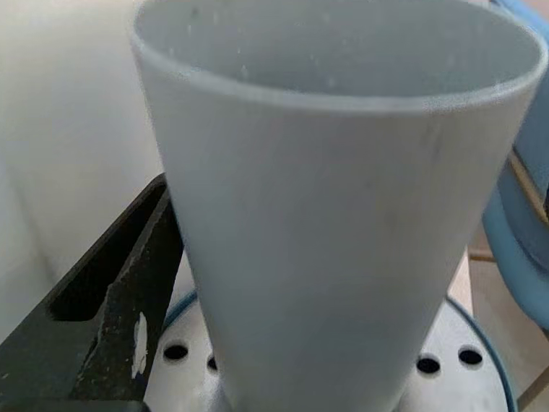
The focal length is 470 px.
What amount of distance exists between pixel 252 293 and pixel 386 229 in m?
0.033

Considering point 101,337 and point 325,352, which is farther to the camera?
point 325,352

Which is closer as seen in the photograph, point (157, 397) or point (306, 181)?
point (306, 181)

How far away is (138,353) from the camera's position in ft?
0.312

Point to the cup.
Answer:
[329,207]

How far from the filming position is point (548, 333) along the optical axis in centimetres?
71.1

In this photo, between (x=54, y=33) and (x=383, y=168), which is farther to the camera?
(x=54, y=33)

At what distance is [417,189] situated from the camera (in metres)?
0.076

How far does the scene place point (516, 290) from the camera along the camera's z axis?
2.522 feet

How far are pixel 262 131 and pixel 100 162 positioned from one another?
0.250ft

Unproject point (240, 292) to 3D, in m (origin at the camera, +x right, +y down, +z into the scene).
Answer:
(-0.007, 0.018, 0.101)

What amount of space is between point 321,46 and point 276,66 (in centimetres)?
1.4

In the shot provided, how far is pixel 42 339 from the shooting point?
0.081 m

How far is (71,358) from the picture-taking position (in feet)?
0.252

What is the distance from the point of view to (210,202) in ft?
0.289

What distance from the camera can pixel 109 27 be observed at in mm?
129

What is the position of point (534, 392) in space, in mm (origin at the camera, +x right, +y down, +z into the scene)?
(425, 306, 731)

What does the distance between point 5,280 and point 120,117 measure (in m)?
0.051
